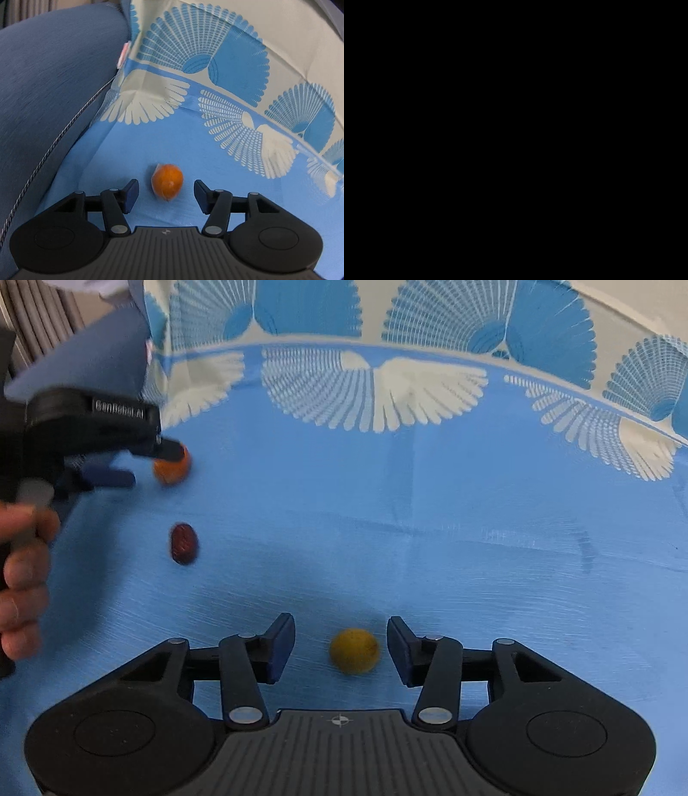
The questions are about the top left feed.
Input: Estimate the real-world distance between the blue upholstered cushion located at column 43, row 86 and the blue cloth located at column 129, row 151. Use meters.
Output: Around 0.143 meters, point to point.
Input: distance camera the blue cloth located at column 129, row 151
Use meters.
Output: 0.221 meters.
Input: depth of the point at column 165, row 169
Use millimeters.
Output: 180 millimeters or so.
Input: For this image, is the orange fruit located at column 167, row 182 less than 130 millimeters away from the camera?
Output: No.
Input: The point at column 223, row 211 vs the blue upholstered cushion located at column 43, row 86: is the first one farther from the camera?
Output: No.
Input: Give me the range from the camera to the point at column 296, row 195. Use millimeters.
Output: About 237 millimeters.
